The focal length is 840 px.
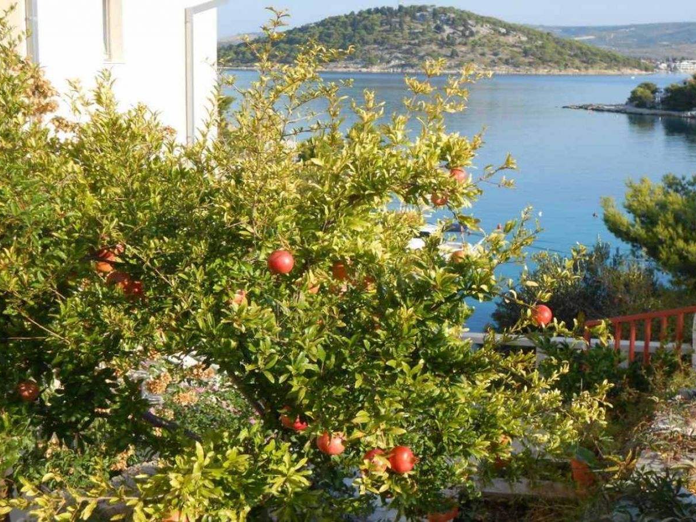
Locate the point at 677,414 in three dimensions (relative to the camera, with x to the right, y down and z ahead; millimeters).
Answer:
(2013, 942, 5120)

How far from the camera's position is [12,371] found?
2.89 meters

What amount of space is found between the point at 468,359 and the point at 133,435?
49.1 inches

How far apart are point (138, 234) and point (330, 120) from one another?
81 cm

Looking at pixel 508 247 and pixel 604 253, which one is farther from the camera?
pixel 604 253

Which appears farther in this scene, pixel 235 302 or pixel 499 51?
pixel 499 51

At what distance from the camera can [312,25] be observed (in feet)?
64.3

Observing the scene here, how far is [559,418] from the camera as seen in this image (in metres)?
3.26

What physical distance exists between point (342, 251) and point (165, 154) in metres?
1.01

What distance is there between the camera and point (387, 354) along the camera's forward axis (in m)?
2.57

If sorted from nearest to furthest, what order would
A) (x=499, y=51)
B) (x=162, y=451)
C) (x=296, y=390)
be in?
1. (x=296, y=390)
2. (x=162, y=451)
3. (x=499, y=51)

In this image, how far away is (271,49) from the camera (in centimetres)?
288

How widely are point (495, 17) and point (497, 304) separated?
66.8 metres

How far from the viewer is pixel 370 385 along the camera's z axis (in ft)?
8.48

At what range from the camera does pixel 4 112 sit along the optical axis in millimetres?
2990

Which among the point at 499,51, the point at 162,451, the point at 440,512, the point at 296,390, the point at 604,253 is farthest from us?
the point at 499,51

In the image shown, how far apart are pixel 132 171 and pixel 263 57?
0.61m

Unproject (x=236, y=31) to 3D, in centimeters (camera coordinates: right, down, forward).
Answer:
(-59, -121, 439)

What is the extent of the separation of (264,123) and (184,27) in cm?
741

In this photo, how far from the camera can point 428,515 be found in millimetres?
3485

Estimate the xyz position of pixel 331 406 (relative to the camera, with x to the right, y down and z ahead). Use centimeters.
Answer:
(-5, 45, 257)

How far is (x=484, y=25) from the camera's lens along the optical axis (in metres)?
70.6
